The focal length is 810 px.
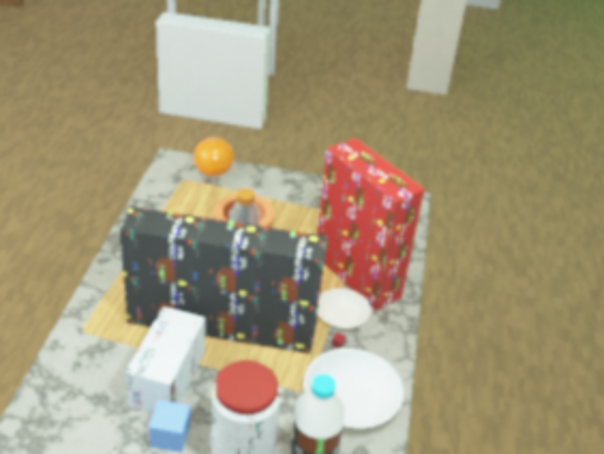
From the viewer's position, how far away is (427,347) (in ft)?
6.90

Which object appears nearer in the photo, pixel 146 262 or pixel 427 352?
pixel 146 262

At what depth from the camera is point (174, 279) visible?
1178mm

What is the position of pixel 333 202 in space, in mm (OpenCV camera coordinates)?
(50, -40, 1307)

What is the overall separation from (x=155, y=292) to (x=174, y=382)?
0.16 meters

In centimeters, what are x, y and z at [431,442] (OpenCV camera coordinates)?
(29.5, 49.1, 187.9)

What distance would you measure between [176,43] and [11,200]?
75.3 cm

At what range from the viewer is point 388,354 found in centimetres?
125.0

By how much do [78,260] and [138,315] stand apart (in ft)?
3.55

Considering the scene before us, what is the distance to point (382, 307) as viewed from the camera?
1.32m

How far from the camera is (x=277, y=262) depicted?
3.701 feet

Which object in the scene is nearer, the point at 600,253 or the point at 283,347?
the point at 283,347

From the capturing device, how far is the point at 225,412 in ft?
3.22

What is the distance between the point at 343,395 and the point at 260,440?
0.668 feet

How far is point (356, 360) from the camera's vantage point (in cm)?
120.5

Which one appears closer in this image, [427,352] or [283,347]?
[283,347]

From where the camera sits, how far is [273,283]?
3.788 feet

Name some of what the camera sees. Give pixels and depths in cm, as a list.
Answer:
- block (170, 427): 106.2 cm
- bowl (343, 309): 131.1 cm
- box (223, 277): 116.1 cm
